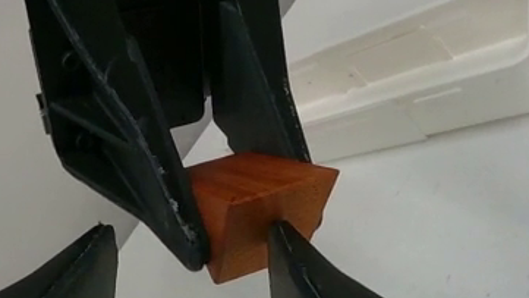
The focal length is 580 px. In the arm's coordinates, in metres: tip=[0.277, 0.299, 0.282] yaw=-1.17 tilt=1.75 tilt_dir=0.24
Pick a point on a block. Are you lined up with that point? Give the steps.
Block: at (261, 201)
Where the gripper would land, going straight down: (197, 238)
Gap right in the image ≈ 0.022 m
Gap up in the image ≈ -0.003 m
Image right, in the arm's axes = (cos(yaw), sin(yaw)) = (cos(-1.17), sin(-1.17)) = (0.390, -0.921)
Image up, in the arm's axes = (-sin(yaw), cos(yaw)) = (0.921, 0.390)
Move = gap right × image right + gap up × image up = 0.022 × (0.390, -0.921) + (-0.003) × (0.921, 0.390) = (0.006, -0.021) m
Target = tip + move = (0.277, 0.299) + (0.006, -0.021) = (0.283, 0.278) m
Length of the move = √(0.006² + (-0.021)²) = 0.022 m
Lined up (within 0.02 m)? 0.022 ≥ 0.02, so no
